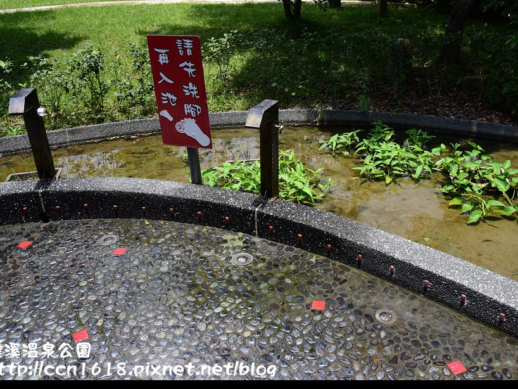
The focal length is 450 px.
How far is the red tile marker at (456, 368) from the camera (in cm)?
227.0
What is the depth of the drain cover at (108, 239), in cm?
324.6
